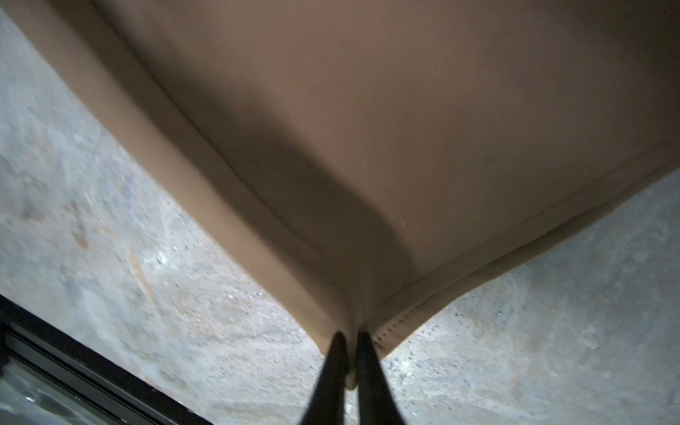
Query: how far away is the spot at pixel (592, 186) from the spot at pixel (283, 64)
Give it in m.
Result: 0.121 meters
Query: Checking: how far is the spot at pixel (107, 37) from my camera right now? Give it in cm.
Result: 10.1 centimeters
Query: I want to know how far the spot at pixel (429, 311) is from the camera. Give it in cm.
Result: 10.8 centimeters
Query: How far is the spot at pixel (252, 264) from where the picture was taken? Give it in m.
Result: 0.125 meters
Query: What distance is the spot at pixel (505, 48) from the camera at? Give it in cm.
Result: 7.8 centimeters
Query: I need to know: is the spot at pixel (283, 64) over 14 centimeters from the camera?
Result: no
